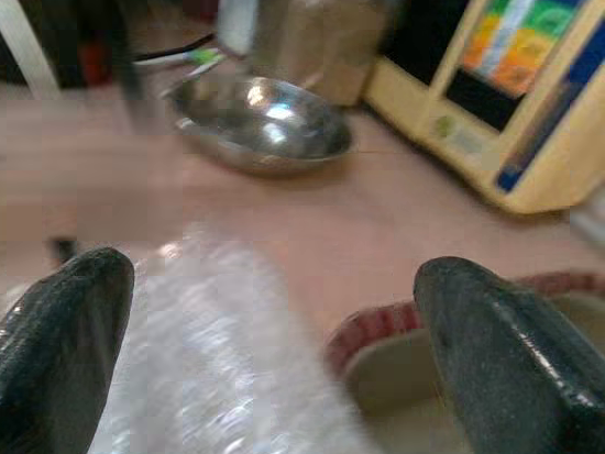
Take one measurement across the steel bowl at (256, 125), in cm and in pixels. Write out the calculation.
True span ≈ 15.1 cm
Edges: (175, 112), (351, 141)
Apparent span = √((351 - 175)² + (141 - 112)²) = 178 px
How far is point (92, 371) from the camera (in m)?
0.076
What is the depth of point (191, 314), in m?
0.207
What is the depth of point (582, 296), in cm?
34.7
